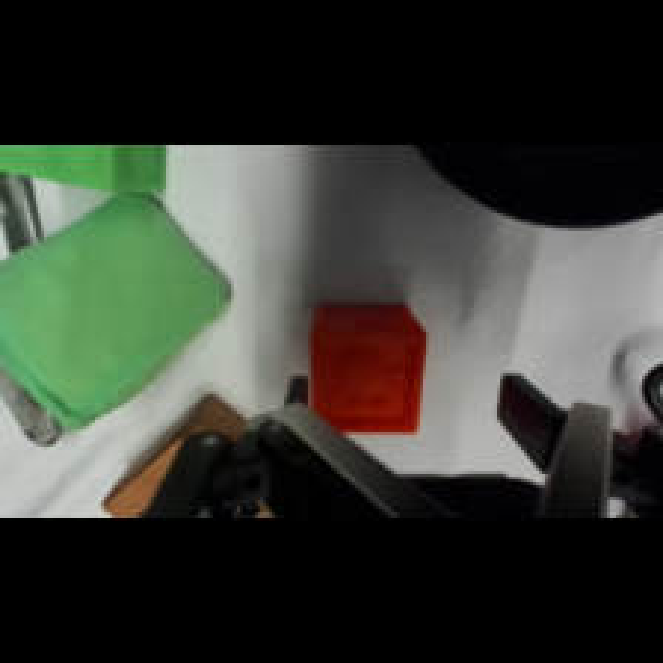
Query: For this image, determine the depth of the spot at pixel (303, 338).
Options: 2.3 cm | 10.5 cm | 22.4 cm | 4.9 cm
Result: 22.4 cm
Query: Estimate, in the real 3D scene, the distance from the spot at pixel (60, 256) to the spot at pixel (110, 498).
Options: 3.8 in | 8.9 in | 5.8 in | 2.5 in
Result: 5.8 in
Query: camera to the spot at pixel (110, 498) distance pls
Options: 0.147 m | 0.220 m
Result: 0.220 m
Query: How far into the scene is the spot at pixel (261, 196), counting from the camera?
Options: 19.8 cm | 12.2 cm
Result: 19.8 cm
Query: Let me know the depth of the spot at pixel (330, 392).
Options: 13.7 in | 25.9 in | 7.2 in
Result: 7.2 in
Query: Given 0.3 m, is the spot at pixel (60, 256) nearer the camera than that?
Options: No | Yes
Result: Yes
